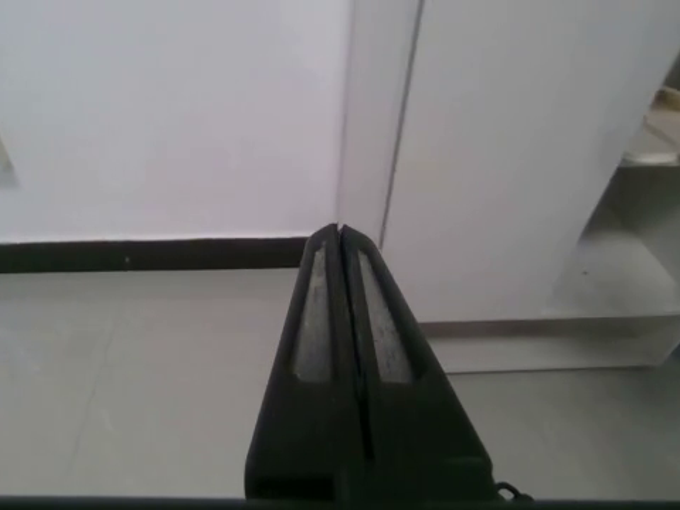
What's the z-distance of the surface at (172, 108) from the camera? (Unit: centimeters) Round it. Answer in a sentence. The depth of the surface at (172, 108) is 70 centimeters.
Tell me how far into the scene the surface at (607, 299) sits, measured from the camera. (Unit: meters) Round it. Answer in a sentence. The camera sees the surface at (607, 299) at a depth of 0.76 meters.
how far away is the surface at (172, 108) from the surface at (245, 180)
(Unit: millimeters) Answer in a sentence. The distance separating the surface at (245, 180) and the surface at (172, 108) is roughly 168 millimeters.
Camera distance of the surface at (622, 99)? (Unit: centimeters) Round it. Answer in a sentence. From where the picture was taken, the surface at (622, 99) is about 49 centimeters away.
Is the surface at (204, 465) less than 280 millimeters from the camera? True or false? False.
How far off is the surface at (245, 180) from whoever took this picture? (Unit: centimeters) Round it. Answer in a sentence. Looking through the camera, the surface at (245, 180) is about 79 centimeters away.
